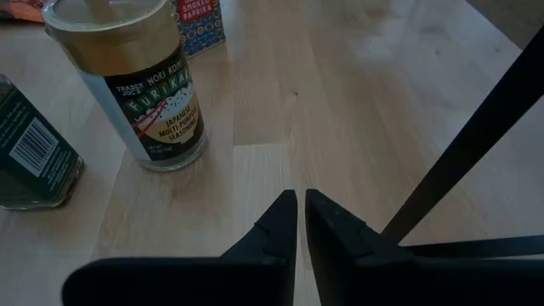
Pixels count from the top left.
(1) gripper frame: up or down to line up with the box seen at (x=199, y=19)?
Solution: Up.
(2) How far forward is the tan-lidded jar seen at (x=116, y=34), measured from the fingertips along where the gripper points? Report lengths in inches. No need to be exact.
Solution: 2 in.
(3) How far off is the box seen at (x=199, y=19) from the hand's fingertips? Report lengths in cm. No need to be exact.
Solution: 25 cm.
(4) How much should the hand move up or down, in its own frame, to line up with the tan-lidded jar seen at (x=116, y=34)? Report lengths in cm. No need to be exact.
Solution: Up by 6 cm.
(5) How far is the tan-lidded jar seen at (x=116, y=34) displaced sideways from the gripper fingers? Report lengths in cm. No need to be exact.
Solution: Left by 9 cm.
